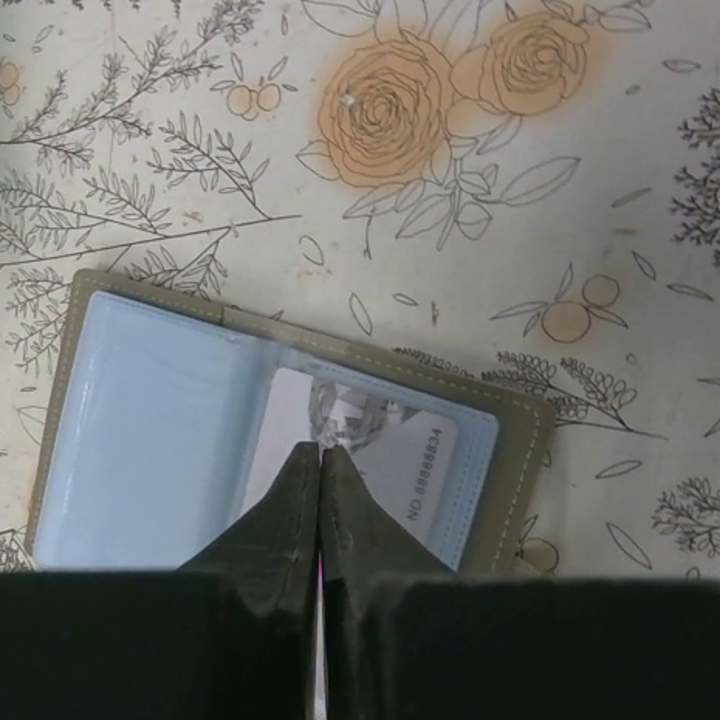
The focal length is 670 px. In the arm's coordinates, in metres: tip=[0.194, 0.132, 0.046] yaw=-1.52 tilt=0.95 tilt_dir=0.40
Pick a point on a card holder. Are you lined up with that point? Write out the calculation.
Card holder: at (185, 378)
Where the gripper would land if it went straight down: (375, 447)
Gap right in the picture ≈ -0.058 m
Gap up in the picture ≈ 0.019 m
Picture right, in the arm's axes = (cos(yaw), sin(yaw)) = (cos(-1.52), sin(-1.52)) = (0.051, -0.999)
Picture up, in the arm's axes = (-sin(yaw), cos(yaw)) = (0.999, 0.051)
Move = gap right * picture right + gap up * picture up = -0.058 * (0.051, -0.999) + 0.019 * (0.999, 0.051) = (0.016, 0.059) m
Goal = tip + move = (0.194, 0.132) + (0.016, 0.059) = (0.210, 0.191) m
Length of the move = sqrt(0.016^2 + 0.059^2) = 0.061 m
Lined up (within 0.02 m)? 0.061 >= 0.02, so no
